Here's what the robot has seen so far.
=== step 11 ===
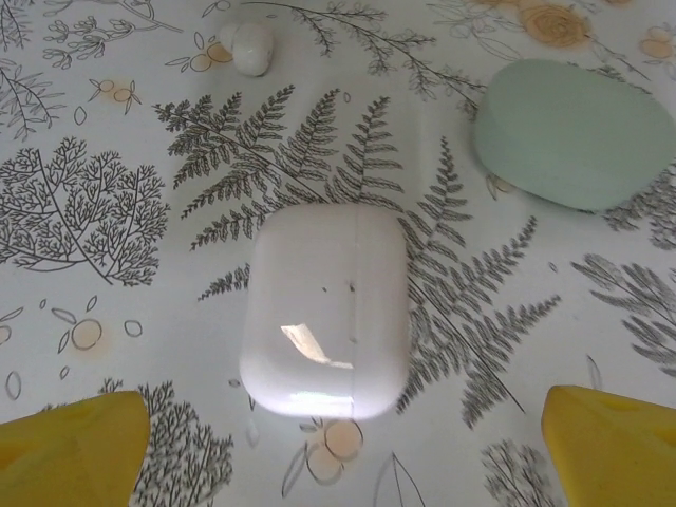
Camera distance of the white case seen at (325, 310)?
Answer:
approximately 0.112 meters
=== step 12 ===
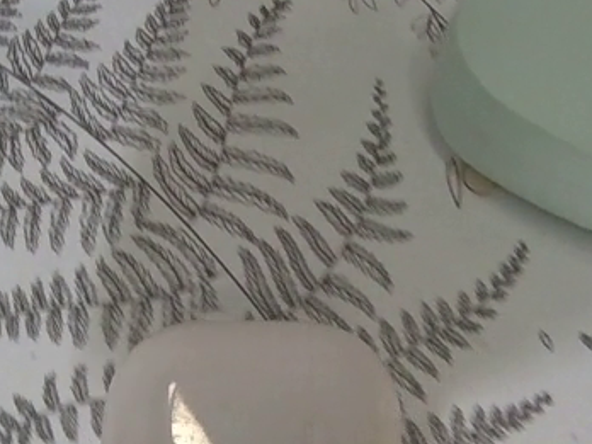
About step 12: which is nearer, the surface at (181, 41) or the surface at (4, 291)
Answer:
the surface at (4, 291)
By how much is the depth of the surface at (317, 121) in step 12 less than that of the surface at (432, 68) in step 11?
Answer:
0.032 meters
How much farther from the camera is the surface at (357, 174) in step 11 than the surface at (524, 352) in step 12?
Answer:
0.028 meters
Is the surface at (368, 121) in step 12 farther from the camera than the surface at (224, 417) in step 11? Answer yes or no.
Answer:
yes
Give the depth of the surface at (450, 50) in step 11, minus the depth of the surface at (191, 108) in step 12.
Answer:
0.037 meters
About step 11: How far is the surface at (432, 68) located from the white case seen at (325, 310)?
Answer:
approximately 0.115 meters
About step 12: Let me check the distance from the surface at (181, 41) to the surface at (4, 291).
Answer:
approximately 0.064 meters
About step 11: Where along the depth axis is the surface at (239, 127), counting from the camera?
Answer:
approximately 0.155 meters
